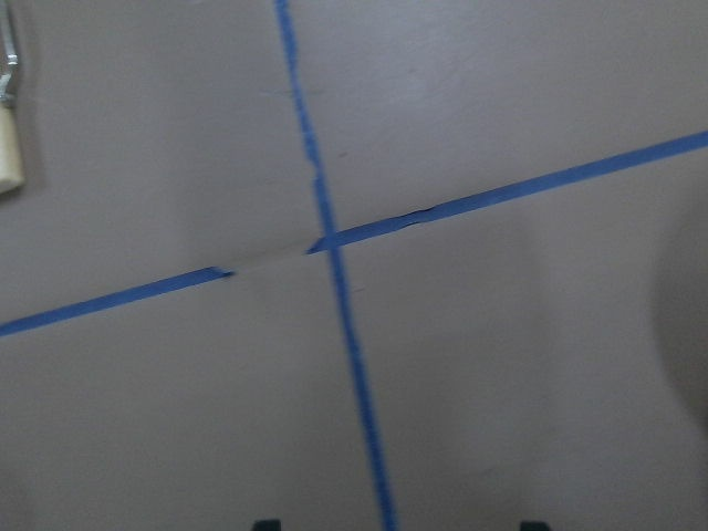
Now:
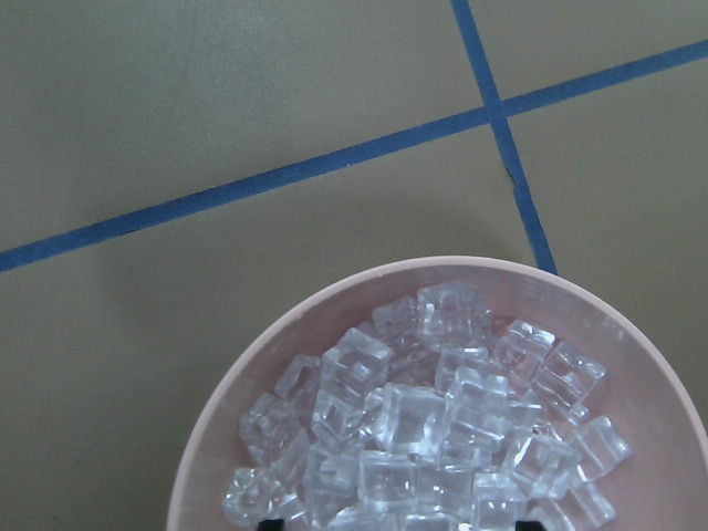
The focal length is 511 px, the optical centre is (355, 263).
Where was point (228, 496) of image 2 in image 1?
out of view
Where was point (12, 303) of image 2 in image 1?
[520, 224]
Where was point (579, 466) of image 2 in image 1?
out of view
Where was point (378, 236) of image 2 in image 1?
out of view
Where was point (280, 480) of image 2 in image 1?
out of view
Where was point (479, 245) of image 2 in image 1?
out of view
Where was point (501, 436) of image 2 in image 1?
out of view
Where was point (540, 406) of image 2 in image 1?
out of view
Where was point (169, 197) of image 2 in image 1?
[650, 143]
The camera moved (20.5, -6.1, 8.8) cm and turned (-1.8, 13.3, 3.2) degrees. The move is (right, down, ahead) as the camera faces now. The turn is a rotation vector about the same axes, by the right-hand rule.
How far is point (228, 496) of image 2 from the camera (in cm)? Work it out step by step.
Match in image 1: out of view, so can't triangulate
Depth by eye ≈ 21.7 cm
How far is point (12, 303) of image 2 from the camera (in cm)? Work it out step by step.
Match in image 1: (520, 224)
Lens distortion: small
Without the rotation = (520, 224) rotated by (1.8, -13.3, -3.2) degrees = (394, 204)
Parallax in x = 394 - 12 = 382 px
Pixels from centre = 394 - 355 = 39 px
Depth = (focal length · move right - pixels from centre · move ahead) / parallax = (511 · 20.5 - 39 · 8.8) / 382 = (10475.5 - 343.2) / 382 = 10132.3 / 382 = 26.5 cm
